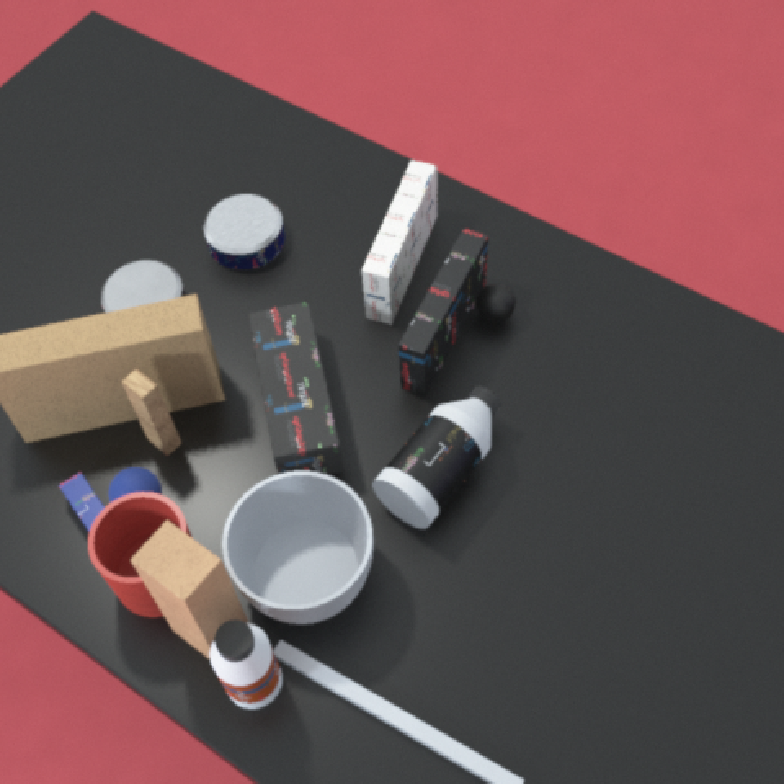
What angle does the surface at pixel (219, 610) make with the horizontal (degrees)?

90 degrees

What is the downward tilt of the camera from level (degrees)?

58 degrees

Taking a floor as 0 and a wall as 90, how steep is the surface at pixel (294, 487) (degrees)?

85 degrees

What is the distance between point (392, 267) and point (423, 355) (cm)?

10.6 centimeters

